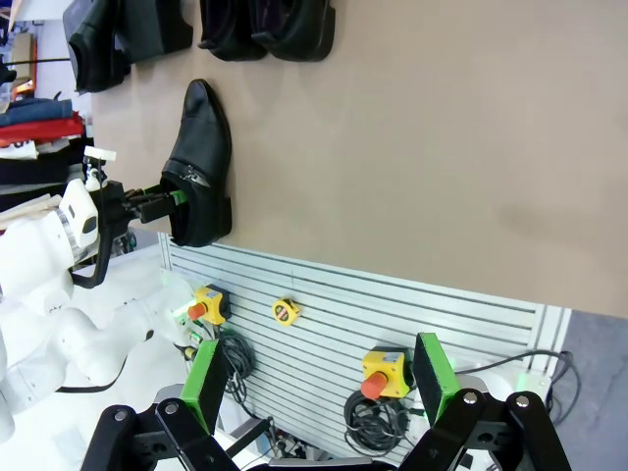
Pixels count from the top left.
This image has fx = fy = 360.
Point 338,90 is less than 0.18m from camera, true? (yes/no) no
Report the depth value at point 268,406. 0.935m
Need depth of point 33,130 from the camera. 1.259m
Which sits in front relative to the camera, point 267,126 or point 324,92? point 324,92
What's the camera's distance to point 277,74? 0.461m
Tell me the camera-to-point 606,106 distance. 0.245m
